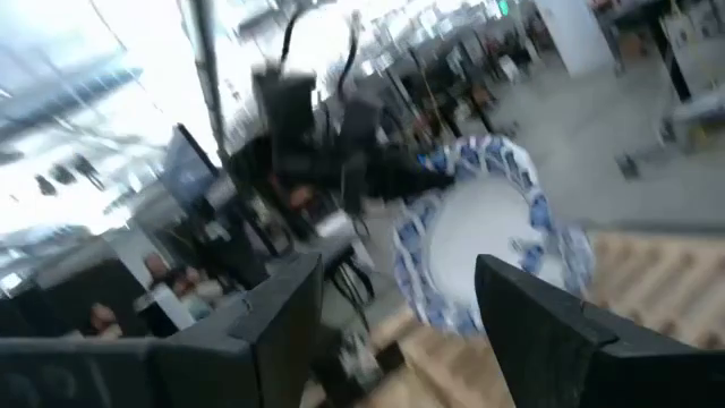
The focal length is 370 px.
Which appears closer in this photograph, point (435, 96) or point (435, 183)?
point (435, 183)

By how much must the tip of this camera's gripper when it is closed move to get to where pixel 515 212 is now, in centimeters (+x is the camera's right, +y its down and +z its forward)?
(12.8, -1.3, 23.4)

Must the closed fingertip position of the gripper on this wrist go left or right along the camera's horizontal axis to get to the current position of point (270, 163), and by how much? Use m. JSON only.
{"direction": "left", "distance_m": 0.129}

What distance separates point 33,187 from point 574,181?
16.375ft

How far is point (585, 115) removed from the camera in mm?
3597

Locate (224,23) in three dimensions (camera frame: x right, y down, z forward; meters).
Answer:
(-1.498, -1.921, 3.840)

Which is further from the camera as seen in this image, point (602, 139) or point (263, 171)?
point (602, 139)

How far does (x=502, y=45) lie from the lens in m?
4.322

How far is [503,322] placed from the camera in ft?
0.291

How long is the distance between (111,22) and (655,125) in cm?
473.5

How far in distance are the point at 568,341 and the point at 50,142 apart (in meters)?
4.822

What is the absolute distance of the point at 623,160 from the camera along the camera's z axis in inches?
99.25

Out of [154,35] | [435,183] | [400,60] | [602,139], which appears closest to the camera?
[435,183]

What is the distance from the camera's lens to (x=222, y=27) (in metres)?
3.840

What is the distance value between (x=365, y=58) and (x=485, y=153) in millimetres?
4130

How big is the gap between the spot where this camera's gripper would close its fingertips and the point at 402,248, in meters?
0.299

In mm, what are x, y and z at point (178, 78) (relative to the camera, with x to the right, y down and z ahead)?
(-1996, -1345, 3860)

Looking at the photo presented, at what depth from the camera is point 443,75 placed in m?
4.252

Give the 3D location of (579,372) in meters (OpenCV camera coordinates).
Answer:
(0.036, 0.028, 0.063)

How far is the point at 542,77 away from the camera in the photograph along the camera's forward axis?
458.7cm

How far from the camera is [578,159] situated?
3.018 m

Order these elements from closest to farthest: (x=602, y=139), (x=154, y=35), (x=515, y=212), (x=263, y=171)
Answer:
(x=515, y=212)
(x=263, y=171)
(x=602, y=139)
(x=154, y=35)

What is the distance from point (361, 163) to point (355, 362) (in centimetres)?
53.5

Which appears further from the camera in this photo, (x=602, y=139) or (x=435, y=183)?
(x=602, y=139)

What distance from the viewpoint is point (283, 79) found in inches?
15.42

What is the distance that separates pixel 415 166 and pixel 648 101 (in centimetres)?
356.9

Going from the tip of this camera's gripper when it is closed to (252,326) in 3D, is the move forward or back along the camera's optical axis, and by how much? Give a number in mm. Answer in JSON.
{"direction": "back", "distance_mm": 46}
